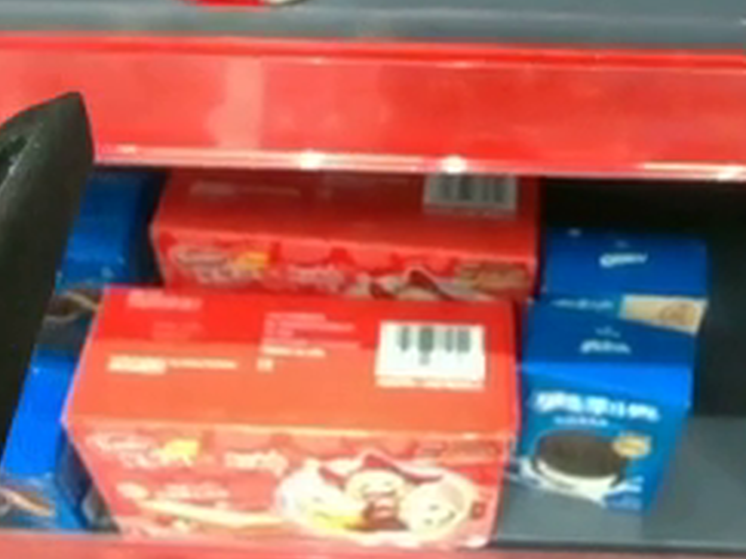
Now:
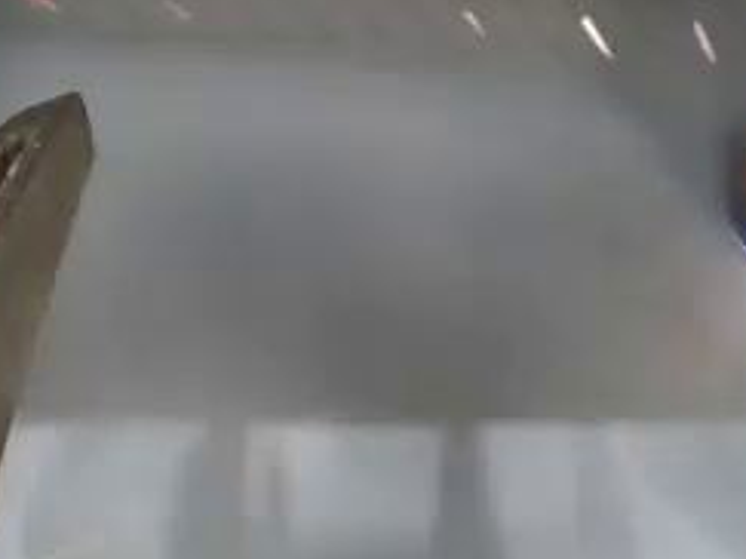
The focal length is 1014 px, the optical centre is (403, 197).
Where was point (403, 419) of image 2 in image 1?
out of view
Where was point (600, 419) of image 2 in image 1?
out of view
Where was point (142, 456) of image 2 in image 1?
out of view
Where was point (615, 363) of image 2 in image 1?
out of view
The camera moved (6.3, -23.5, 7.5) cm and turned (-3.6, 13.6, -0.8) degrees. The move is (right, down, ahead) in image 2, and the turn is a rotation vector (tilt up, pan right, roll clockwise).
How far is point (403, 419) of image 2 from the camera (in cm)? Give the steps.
Same point in image 1: out of view, so can't triangulate
Estimated depth ≈ 32.2 cm
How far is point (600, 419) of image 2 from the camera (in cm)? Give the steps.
Same point in image 1: out of view, so can't triangulate
Estimated depth ≈ 33.6 cm
